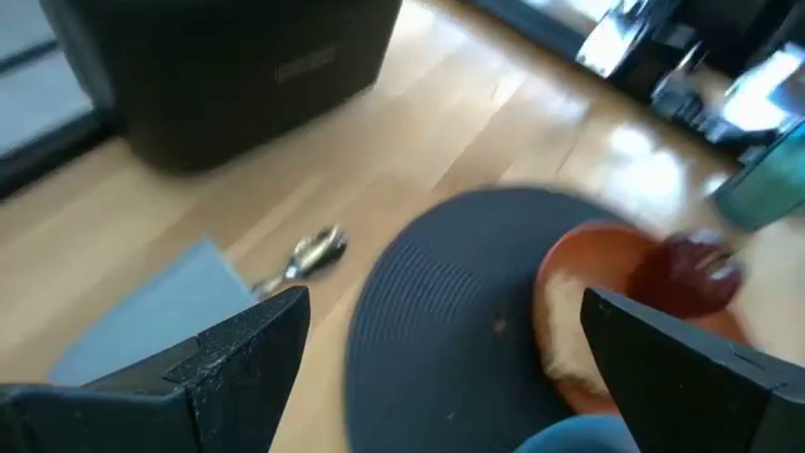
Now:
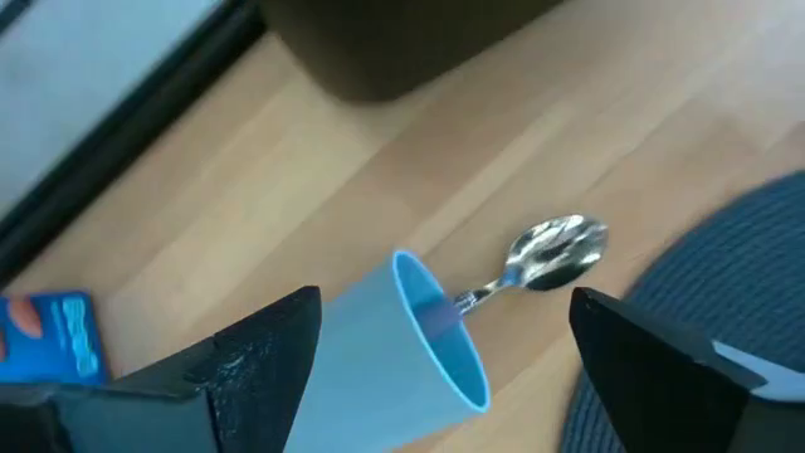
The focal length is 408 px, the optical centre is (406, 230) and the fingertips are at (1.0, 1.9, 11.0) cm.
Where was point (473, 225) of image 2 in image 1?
[263, 247]
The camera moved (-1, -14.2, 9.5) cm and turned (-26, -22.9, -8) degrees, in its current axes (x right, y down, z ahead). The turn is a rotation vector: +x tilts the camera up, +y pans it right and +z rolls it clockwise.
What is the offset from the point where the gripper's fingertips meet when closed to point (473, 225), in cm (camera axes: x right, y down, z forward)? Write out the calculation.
In image 1: (263, 247)
Lens distortion: small
Without the rotation = (263, 247) rotated by (26, 22.9, 8) degrees = (441, 44)
Parallax in y = 44 - 225 = -181 px
Pixels from centre = 44 - 230 = -186 px
Depth = (focal length · move down - pixels from centre · move ahead) / parallax = (408 · (-14.2) - (-186) · 9.5) / (-181) = (-5793.6 - (-1767)) / (-181) = -4026.6 / (-181) = 22.2 cm
Right of the camera = (x - centre x) · depth / focal length = (473 - 406) · 22.2 / 408 = 3.6 cm
Down from the camera = (y - centre y) · depth / focal length = (225 - 230) · 22.2 / 408 = -0.3 cm
From the fingertips = (right, down, depth) - fingertips = (3.6, -0.3, 22.2) - (1.0, 1.9, 11.0) = (2.6, -2.2, 11.2) cm
Between the fingers? no
